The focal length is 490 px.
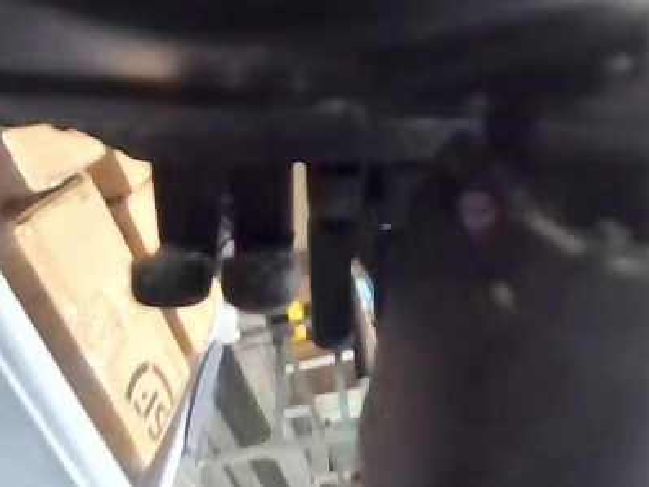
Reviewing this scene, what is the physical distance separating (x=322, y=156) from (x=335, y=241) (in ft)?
0.19

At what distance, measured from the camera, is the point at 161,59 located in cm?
4.9

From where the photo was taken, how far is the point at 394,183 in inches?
3.37

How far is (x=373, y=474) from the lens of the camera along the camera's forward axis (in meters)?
0.07

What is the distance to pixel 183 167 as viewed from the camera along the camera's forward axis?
0.11 metres

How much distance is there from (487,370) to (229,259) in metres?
0.10

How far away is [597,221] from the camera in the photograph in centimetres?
5.0

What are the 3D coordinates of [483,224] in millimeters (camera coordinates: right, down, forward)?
(17, -2, 55)

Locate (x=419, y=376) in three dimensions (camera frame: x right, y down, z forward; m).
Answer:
(0.012, 0.017, 0.063)

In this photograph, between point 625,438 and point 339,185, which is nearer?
point 625,438

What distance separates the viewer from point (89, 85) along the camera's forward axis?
0.169ft

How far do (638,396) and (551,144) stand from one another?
26 millimetres

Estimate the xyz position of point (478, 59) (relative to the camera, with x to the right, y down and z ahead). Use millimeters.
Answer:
(15, -18, 50)

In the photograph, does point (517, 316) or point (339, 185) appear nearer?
point (517, 316)

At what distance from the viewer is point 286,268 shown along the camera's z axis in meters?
0.14

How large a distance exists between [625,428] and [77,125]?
70 millimetres

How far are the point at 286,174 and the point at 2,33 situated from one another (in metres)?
0.08

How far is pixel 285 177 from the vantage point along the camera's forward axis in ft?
0.41

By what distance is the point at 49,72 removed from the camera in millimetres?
51

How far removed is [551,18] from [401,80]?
14 mm

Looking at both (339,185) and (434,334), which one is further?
(339,185)
